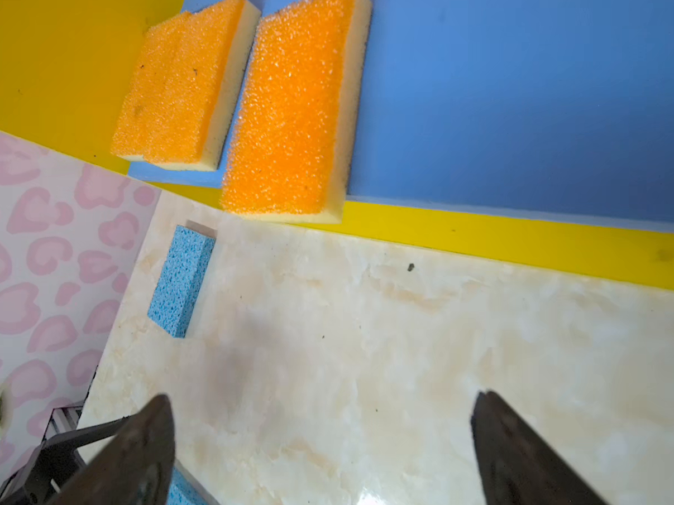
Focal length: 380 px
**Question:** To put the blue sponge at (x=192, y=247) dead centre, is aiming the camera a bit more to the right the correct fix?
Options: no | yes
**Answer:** no

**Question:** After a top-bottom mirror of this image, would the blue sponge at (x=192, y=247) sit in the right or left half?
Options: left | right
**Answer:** left

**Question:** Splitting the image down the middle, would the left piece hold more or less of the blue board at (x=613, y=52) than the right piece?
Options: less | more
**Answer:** less

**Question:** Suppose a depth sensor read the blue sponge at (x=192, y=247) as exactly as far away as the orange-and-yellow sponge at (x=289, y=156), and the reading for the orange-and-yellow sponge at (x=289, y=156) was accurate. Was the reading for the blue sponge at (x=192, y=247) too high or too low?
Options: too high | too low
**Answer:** too low

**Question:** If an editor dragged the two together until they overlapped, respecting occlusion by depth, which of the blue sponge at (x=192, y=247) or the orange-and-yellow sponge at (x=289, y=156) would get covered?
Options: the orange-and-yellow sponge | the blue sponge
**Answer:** the blue sponge

